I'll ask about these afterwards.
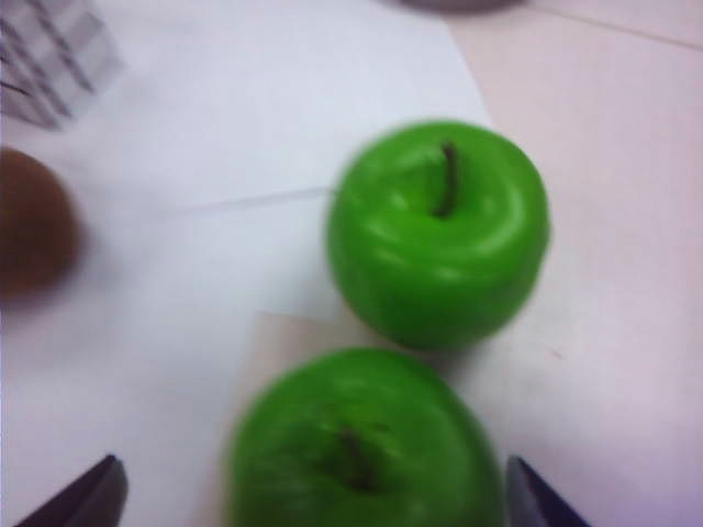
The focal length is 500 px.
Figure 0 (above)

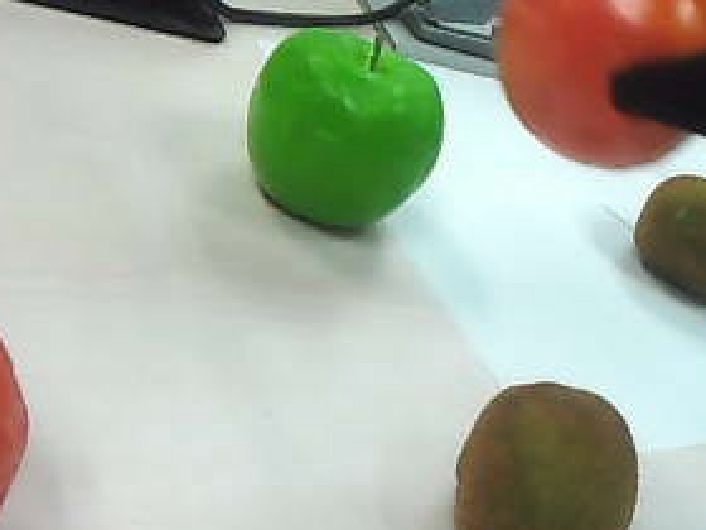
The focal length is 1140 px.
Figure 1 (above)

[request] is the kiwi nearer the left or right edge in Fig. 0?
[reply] left
